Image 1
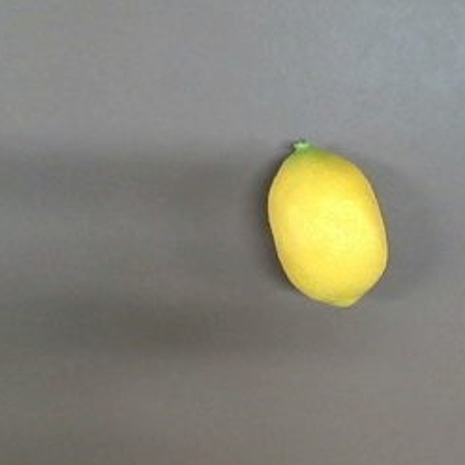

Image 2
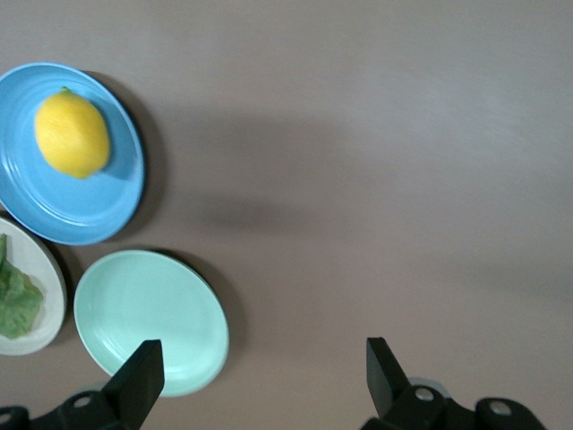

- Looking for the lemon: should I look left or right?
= left
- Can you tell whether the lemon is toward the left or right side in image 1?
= right
